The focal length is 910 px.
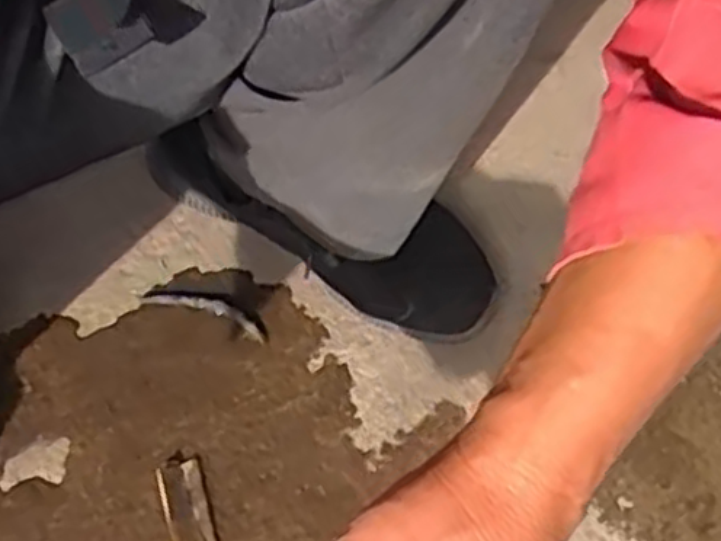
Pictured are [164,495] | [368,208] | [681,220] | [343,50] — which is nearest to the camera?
[681,220]

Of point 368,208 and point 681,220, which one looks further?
point 368,208

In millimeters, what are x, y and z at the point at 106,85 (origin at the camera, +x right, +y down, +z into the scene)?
(-114, -84, 414)

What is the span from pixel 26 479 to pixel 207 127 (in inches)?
9.94

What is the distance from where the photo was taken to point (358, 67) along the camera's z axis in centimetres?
37.9

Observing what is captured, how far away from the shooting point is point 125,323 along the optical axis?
0.630 m

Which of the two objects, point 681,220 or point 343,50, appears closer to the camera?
point 681,220

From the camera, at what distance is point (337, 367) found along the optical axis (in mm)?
625

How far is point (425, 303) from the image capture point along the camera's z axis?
608mm

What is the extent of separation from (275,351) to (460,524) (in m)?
0.387

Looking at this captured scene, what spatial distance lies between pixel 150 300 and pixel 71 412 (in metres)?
0.093

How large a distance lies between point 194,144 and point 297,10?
0.276 metres

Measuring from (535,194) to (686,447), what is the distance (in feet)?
0.698

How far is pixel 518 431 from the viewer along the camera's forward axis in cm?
25.8

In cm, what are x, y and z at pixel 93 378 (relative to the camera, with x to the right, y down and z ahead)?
(-17.9, 7.3, 61.1)

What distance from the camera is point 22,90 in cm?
41.7

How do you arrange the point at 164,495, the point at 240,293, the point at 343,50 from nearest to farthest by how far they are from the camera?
the point at 343,50 → the point at 164,495 → the point at 240,293

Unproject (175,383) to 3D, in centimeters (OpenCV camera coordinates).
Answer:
(-12.5, 7.6, 61.2)

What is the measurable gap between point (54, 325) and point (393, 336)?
0.234 metres

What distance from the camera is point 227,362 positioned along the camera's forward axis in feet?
2.036

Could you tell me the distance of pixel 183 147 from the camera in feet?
2.040

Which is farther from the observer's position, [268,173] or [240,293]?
[240,293]

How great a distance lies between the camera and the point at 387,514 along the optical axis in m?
0.259
